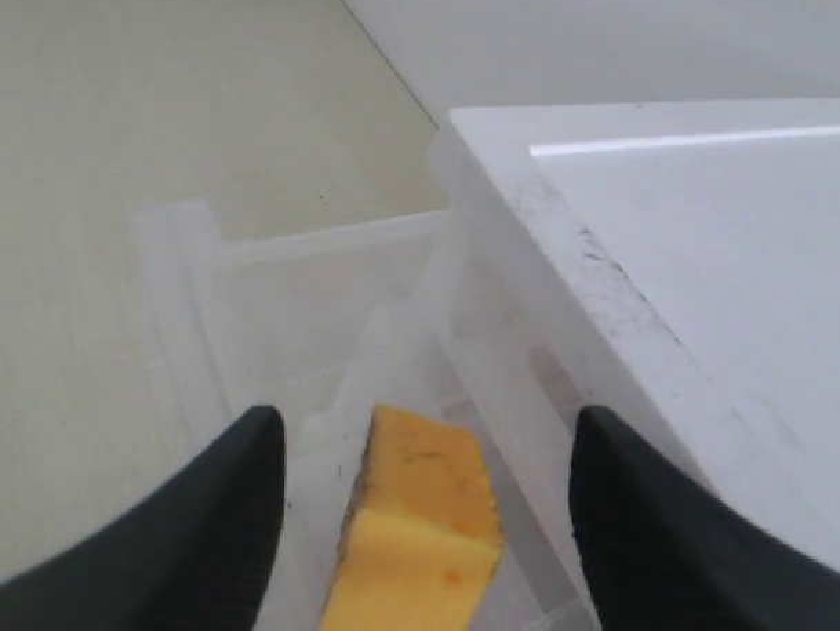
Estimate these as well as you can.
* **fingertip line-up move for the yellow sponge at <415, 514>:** Left: 0.004 m, then down: 0.006 m
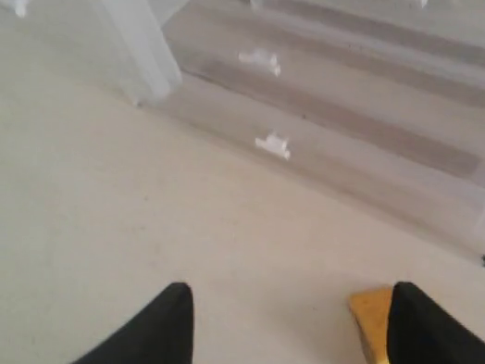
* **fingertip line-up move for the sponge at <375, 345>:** Right: 0.046 m, then down: 0.098 m
